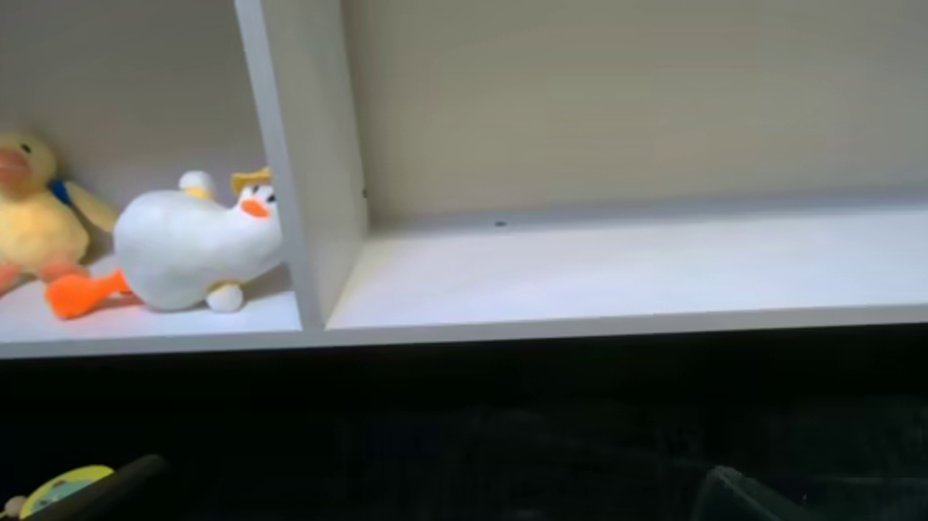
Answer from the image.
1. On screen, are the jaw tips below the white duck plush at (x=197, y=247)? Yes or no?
Yes.
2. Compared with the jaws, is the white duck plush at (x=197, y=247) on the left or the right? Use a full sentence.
To grasp the white duck plush at (x=197, y=247), the jaws have to slide left.
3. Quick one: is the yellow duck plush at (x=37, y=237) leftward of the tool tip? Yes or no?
Yes
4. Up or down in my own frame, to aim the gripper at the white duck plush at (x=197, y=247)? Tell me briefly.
It's down.
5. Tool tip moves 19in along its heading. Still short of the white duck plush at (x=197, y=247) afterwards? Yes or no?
No
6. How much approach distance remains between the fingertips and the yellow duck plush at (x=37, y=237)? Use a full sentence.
Along the gripper's pointing direction, the yellow duck plush at (x=37, y=237) lies ahead of the fingertips by 0.302m.
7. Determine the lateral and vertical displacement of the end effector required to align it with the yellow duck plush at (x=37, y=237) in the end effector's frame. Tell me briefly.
Go 0.306m to the left and 0.075m down.
